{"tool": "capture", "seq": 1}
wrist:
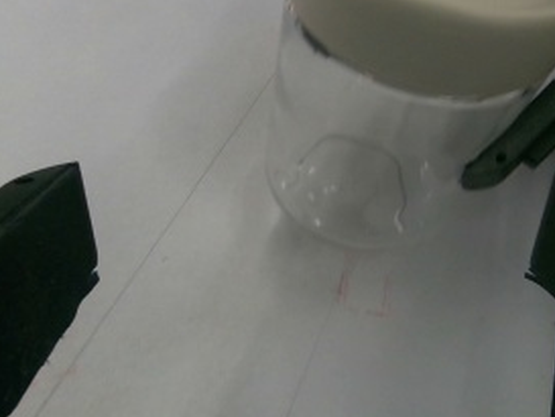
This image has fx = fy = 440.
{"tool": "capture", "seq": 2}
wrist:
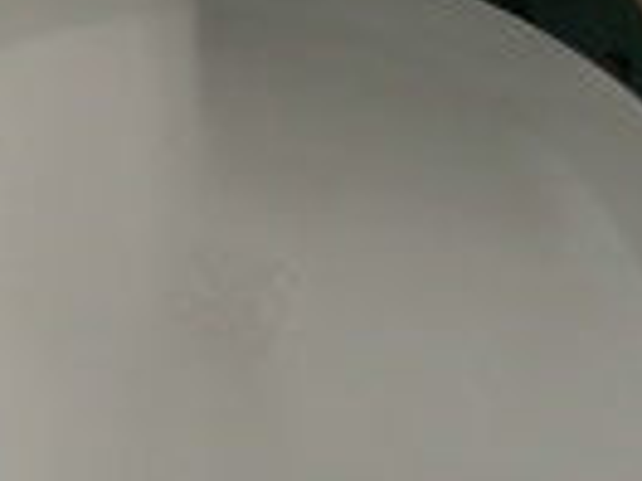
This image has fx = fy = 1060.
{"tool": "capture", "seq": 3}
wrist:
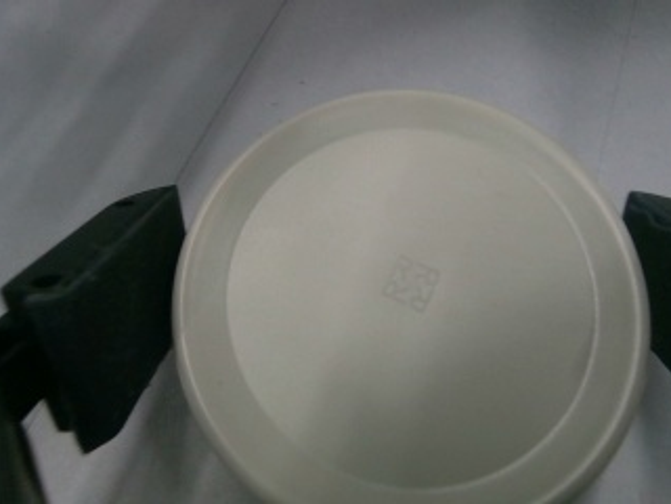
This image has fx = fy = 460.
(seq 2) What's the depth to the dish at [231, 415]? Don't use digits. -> seven centimetres
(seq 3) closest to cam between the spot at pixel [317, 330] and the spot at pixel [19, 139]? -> the spot at pixel [317, 330]
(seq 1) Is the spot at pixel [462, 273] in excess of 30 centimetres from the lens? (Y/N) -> N
